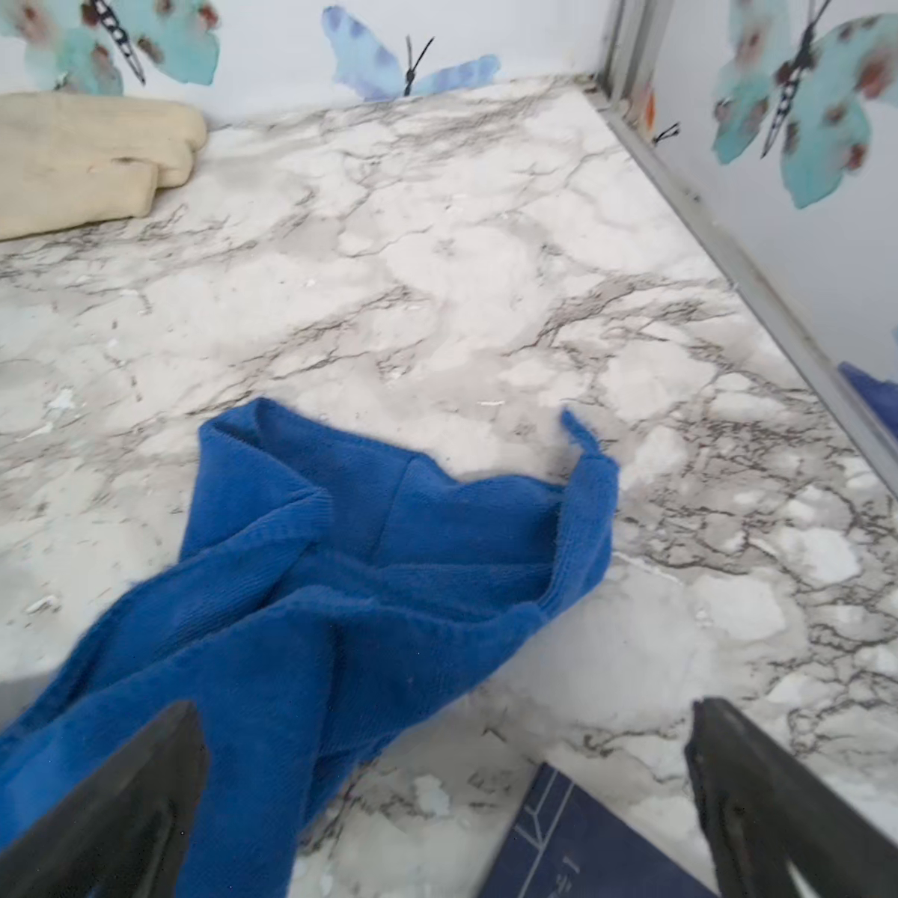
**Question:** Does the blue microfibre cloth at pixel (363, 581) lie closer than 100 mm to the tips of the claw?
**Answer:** yes

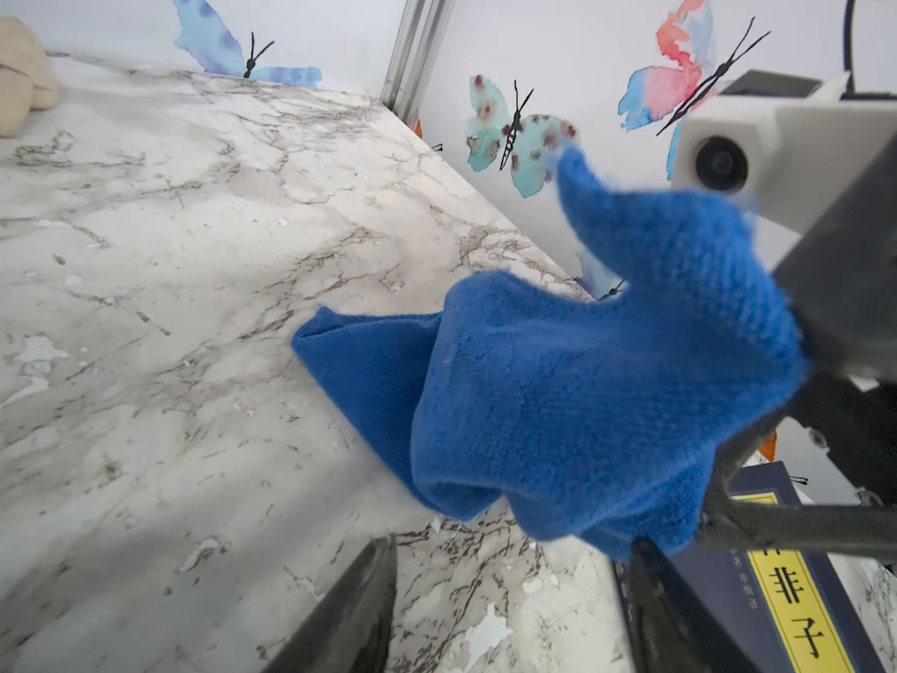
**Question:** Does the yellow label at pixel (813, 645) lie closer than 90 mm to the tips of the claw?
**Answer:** no

